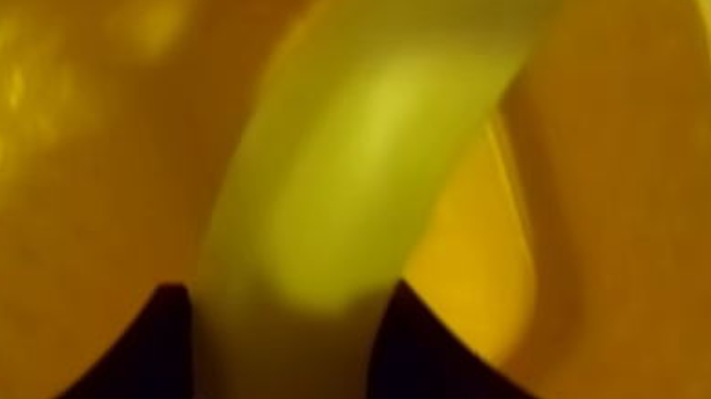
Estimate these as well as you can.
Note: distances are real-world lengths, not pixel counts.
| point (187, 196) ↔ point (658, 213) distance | 15cm. |
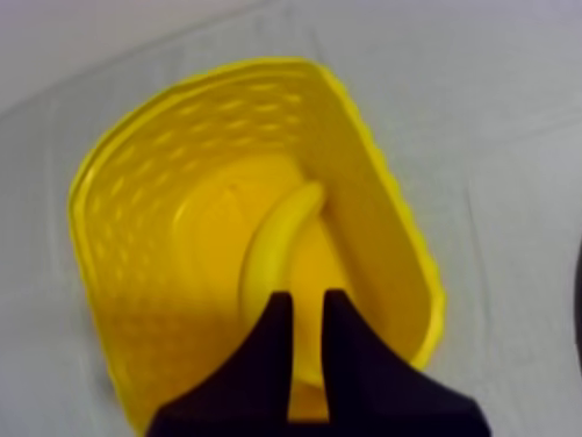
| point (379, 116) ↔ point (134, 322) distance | 26cm. |
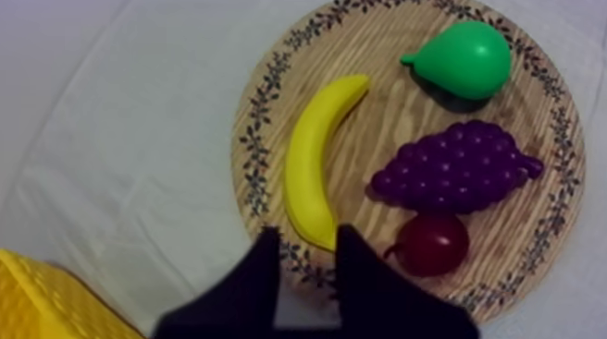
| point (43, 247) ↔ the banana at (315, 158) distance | 38cm. |
